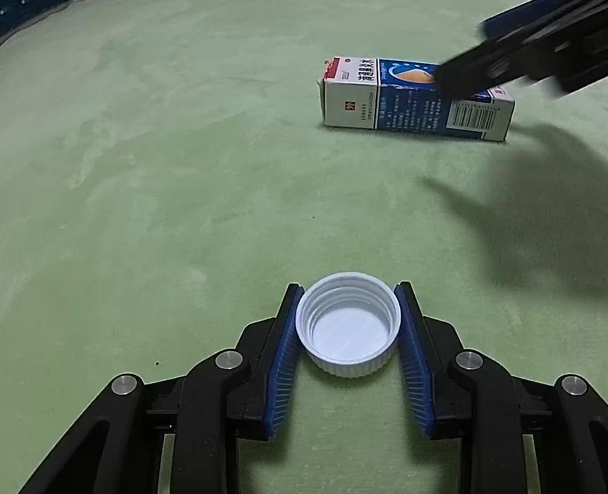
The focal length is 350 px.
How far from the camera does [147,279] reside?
141 millimetres

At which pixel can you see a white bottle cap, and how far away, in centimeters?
[348,332], 11.0 centimeters

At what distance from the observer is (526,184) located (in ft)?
0.535

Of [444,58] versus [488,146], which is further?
[444,58]

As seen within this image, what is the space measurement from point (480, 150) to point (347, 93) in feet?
0.285

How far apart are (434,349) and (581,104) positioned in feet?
1.004

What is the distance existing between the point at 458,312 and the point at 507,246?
4.4 cm

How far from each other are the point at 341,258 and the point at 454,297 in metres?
0.048

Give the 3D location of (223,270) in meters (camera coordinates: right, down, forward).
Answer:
(-0.033, 0.010, 0.143)

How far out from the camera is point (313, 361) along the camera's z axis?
0.110m

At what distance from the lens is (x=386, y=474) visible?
0.281 ft

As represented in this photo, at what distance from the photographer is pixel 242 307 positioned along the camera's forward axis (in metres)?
0.130

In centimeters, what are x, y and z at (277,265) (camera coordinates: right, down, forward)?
(-1.1, 0.7, 14.3)

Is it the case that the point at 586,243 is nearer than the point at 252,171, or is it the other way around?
the point at 586,243

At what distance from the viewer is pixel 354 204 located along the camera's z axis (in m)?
0.164

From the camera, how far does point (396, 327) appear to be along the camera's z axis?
0.332 feet

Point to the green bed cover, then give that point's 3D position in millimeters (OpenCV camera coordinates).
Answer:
(147, 181), at (-91, -35, 188)

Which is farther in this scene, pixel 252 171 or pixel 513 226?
pixel 252 171

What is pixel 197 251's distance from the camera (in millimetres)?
151
